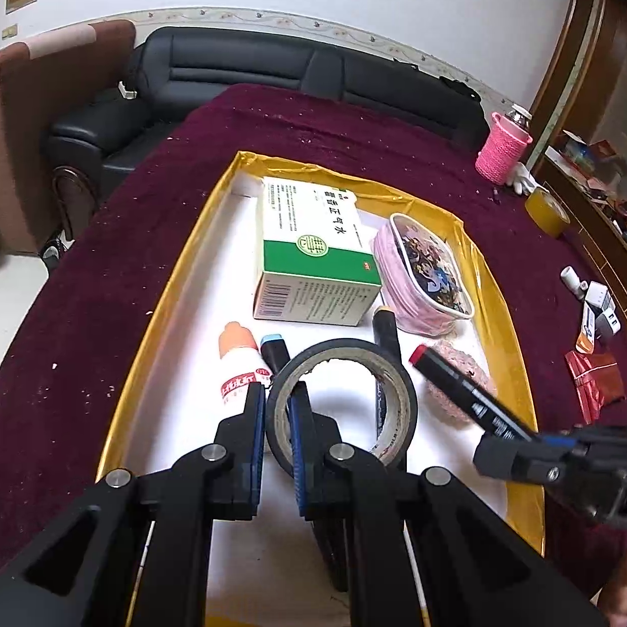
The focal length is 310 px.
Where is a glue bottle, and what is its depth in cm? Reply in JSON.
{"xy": [243, 365], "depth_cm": 14.4}
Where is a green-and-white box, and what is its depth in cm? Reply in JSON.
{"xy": [316, 274], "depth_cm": 16.4}
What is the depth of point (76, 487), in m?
0.106
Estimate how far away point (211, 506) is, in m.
0.065
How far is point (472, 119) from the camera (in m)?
1.160
